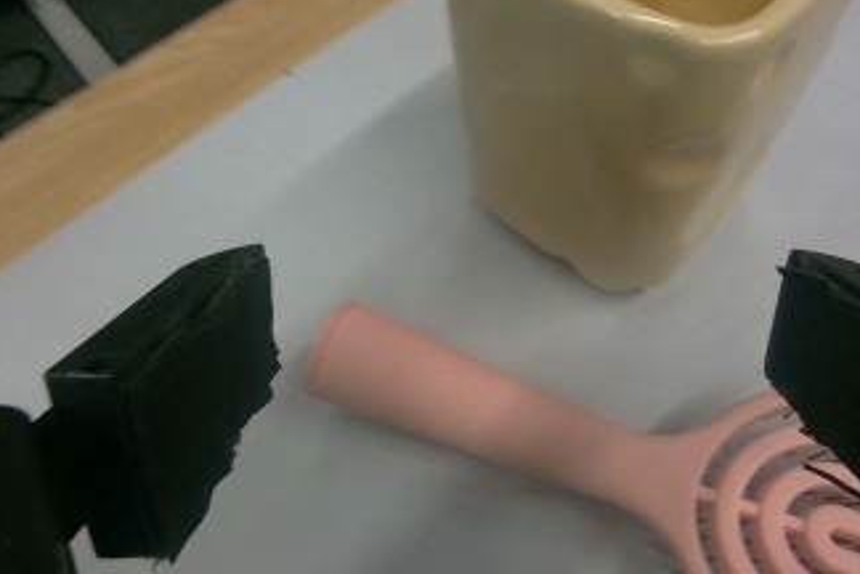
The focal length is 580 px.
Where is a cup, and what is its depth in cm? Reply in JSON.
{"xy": [643, 41], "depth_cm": 10.7}
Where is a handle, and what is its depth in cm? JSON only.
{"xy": [386, 373], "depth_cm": 15.8}
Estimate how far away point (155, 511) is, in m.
0.062
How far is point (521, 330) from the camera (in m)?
0.195
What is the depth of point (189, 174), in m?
0.240
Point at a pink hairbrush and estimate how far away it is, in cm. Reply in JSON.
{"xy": [749, 514], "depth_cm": 13.8}
